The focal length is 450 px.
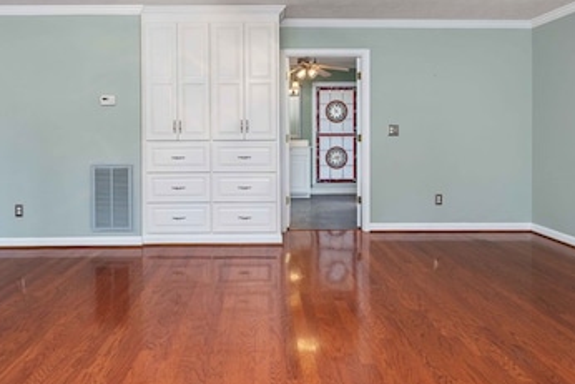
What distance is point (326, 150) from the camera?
824cm

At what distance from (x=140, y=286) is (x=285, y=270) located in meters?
1.14

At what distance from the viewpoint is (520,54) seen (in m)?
5.01

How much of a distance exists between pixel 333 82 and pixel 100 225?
515 cm

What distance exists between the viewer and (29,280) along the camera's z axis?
3.48 metres

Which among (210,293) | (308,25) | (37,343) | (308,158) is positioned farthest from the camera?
(308,158)

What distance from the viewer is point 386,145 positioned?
16.6 feet

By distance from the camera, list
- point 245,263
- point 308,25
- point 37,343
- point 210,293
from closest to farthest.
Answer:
point 37,343, point 210,293, point 245,263, point 308,25

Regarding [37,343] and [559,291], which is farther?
[559,291]

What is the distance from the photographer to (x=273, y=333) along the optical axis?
2621 mm

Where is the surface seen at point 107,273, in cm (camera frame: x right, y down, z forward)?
(-147, 64, 367)

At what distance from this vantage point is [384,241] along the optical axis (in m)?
4.75

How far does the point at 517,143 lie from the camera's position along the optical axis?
513 centimetres

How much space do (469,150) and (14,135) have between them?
4824 mm

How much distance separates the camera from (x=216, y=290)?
329 cm

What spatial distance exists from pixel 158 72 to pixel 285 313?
8.91ft

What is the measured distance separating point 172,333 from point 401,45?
12.8ft

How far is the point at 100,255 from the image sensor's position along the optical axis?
4210 millimetres

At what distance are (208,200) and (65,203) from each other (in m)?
1.42

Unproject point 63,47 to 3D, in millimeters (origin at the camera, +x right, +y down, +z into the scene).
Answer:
(-2234, -1448, 4224)

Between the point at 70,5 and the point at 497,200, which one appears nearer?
the point at 70,5

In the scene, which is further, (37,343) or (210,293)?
(210,293)

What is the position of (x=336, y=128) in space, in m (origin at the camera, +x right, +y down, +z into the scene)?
(0.88, -1.20, 8.22)
